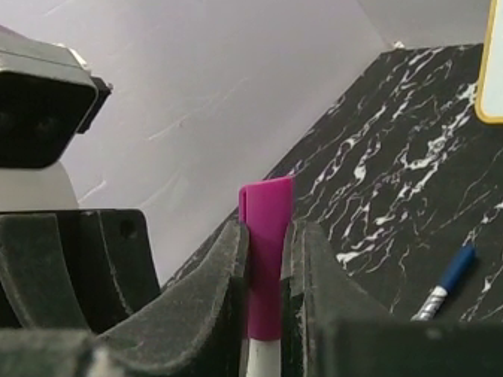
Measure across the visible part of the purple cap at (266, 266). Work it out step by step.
True size ≈ 3.8 cm
Endpoints: (266, 181), (266, 340)
Size in the image = 340 − 181 = 159 px
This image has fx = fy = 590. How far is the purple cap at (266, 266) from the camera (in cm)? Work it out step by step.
Distance from the camera = focal length × true size / size in the image = 590 × 3.8 / 159 = 14.1 cm
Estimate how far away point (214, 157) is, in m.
0.794
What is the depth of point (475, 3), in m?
0.720
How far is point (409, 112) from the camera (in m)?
0.701
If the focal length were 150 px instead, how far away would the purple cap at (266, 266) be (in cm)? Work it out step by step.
Distance from the camera = focal length × true size / size in the image = 150 × 3.8 / 159 = 3.6 cm
